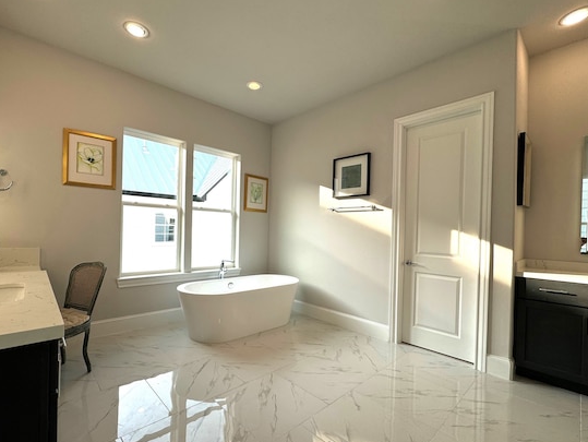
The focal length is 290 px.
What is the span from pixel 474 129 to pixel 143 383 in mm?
3409

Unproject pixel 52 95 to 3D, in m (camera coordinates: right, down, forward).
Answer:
(-2.22, -1.15, 2.52)

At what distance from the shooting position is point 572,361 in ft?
7.22

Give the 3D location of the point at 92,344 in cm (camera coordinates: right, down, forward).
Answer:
(-193, 118, 257)

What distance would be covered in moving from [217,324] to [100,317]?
1.22 meters

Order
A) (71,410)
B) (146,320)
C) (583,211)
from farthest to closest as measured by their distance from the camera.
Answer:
(146,320)
(583,211)
(71,410)

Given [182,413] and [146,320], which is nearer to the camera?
[182,413]

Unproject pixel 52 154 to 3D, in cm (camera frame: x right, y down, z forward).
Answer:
(-223, -61, 252)

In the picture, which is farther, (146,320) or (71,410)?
(146,320)

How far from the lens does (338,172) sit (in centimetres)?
355

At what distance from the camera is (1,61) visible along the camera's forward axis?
2271mm

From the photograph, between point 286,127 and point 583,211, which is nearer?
point 583,211

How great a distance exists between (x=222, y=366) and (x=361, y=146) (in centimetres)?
268

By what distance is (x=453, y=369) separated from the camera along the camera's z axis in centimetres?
252

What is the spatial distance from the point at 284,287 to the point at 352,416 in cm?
167

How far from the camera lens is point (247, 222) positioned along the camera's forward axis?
4117 mm

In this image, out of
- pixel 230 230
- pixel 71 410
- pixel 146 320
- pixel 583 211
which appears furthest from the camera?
pixel 230 230

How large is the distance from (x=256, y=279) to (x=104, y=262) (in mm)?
1824

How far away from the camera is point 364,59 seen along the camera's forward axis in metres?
2.83

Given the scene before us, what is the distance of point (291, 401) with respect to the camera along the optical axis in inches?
75.2

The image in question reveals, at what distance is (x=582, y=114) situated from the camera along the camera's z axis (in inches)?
103

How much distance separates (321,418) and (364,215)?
2118 mm

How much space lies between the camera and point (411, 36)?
8.26 feet
